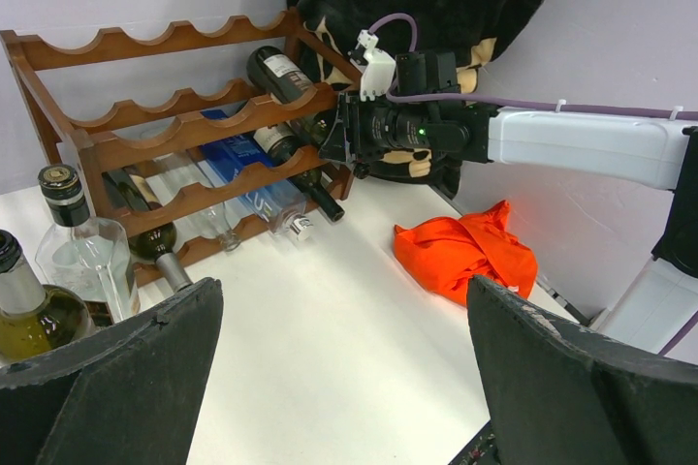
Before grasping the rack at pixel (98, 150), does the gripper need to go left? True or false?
True.
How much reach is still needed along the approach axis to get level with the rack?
About 9.7 inches, forward only.
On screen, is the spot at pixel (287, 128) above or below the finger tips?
In the image, the spot at pixel (287, 128) is above the finger tips.
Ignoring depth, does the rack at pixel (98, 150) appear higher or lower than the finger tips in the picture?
In the picture, the rack at pixel (98, 150) appears higher than the finger tips.
